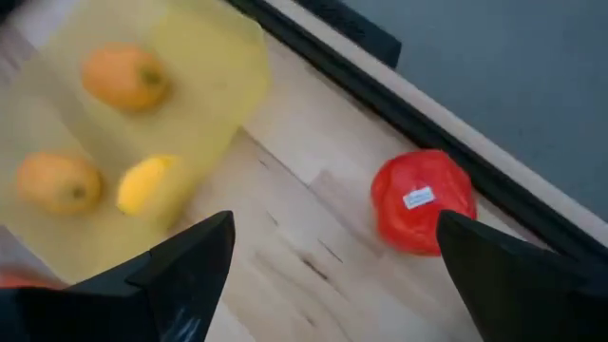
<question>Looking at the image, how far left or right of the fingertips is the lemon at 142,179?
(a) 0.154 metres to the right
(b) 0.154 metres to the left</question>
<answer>b</answer>
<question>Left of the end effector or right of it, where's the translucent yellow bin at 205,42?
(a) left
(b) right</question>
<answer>a</answer>
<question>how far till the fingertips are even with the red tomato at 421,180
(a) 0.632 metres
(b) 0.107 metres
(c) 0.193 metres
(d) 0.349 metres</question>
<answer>b</answer>
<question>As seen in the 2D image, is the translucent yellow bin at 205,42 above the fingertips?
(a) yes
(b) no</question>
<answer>a</answer>
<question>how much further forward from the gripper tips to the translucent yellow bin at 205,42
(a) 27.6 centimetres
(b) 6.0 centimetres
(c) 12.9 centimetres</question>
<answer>a</answer>
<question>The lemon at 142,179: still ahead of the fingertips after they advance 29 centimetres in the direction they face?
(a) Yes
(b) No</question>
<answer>b</answer>
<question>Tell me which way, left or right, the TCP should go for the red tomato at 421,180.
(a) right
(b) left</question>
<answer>a</answer>
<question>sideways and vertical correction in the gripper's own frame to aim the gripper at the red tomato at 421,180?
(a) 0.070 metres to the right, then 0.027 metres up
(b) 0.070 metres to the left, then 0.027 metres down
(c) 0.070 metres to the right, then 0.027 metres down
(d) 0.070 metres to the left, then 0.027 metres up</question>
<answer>c</answer>
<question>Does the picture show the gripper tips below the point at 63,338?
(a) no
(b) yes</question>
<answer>a</answer>
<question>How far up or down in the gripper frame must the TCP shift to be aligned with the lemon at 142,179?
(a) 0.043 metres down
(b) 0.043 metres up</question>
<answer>a</answer>
